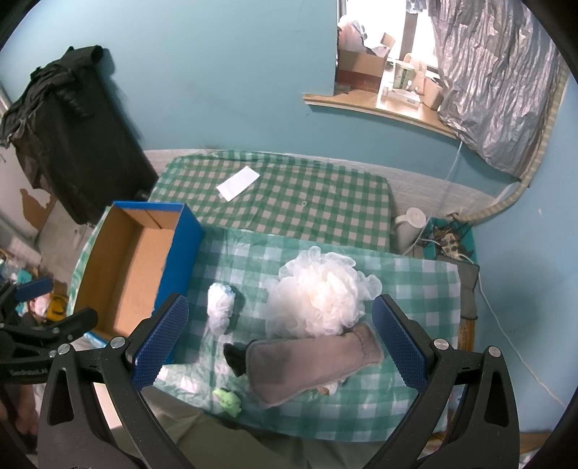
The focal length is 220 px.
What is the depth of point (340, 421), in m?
0.280
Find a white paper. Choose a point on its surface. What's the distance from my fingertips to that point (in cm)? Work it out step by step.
Where the fingertips would meet: pixel (281, 295), depth ≈ 12.9 cm
White paper: pixel (239, 181), depth ≈ 99.3 cm
Forward = object depth - fingertip depth = 99.3 - 12.9 = 86.4 cm
Right of the fingertips ≈ -18.3 cm
Down from the fingertips ≈ -27.5 cm
Straight-line distance = √(forward² + right² + down²) = √(86.4² + (-18.3)² + (-27.5)²) = 92.5 cm
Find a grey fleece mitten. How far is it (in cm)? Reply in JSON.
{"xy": [284, 368], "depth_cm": 26.5}
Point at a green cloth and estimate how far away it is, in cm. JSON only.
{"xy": [229, 401], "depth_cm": 29.8}
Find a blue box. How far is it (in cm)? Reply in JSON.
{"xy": [143, 254], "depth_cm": 47.0}
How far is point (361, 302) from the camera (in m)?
0.311
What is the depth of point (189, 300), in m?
0.415
